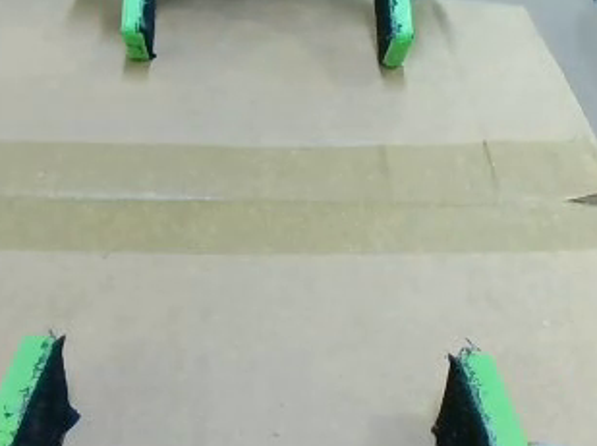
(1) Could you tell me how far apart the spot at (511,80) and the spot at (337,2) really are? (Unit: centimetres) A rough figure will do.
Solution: 8 centimeters
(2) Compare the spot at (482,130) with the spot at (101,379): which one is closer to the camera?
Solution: the spot at (101,379)
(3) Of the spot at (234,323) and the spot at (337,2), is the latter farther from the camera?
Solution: yes
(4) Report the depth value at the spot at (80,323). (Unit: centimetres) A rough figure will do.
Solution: 16 centimeters
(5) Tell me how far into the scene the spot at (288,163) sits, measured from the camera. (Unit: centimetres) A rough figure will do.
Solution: 21 centimeters
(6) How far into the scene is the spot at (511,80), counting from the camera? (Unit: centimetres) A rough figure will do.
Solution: 26 centimeters
